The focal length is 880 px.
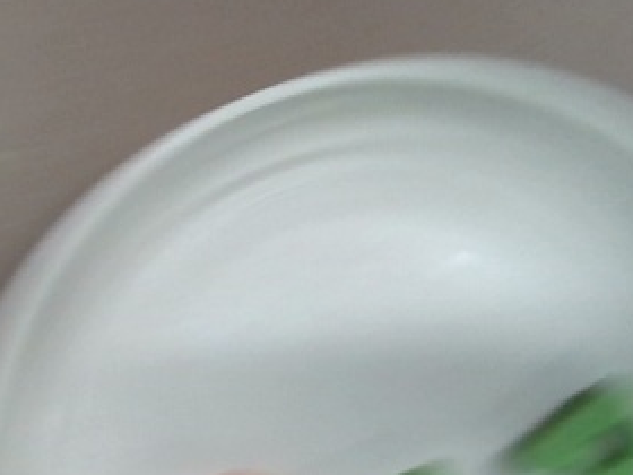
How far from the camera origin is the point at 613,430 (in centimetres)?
21.5

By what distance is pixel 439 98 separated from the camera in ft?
0.65

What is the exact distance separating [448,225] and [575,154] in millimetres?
31

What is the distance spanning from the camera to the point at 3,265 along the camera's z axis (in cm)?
20.2

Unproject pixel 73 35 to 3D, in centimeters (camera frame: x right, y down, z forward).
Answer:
(-5.7, -4.7, 20.7)

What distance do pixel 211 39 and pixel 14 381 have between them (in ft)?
0.30

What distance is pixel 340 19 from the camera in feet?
0.71

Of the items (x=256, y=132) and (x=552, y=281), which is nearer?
(x=256, y=132)

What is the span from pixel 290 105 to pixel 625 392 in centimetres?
10.6

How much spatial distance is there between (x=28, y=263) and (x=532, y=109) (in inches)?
4.67

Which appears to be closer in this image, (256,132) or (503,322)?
(256,132)

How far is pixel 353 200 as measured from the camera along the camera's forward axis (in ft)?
0.68

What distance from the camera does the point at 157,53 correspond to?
8.26 inches

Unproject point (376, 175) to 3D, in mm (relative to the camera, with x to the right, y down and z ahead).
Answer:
(13, -14, 206)

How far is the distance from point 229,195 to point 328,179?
2.3 cm

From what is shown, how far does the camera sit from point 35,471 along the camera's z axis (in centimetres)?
19.0

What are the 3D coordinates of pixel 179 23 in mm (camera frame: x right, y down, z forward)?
(-33, -50, 211)

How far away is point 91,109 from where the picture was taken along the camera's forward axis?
0.678ft

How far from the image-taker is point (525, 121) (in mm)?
200

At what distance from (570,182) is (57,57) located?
12.1 centimetres
